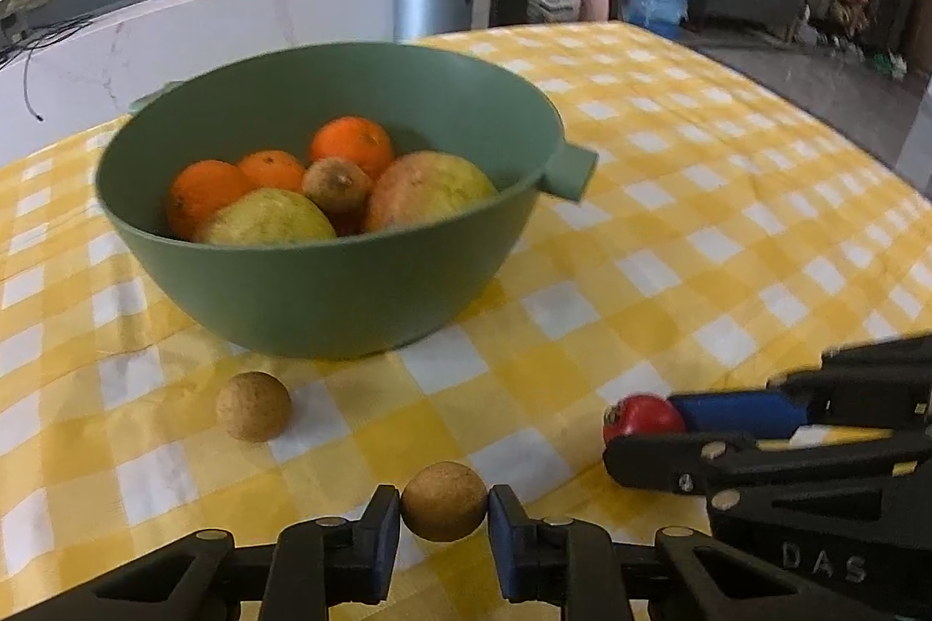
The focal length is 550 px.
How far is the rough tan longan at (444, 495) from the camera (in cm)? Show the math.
Physical size: about 2.2 cm
Opposite edges: (444, 461), (444, 543)
Size in pixels = 543 - 461 = 82 px
Depth = focal length * physical size / size in pixels = 550 * 2.2 / 82 = 14.8 cm
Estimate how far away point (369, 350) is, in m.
0.212
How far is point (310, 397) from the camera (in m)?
0.209
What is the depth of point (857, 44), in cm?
312.5
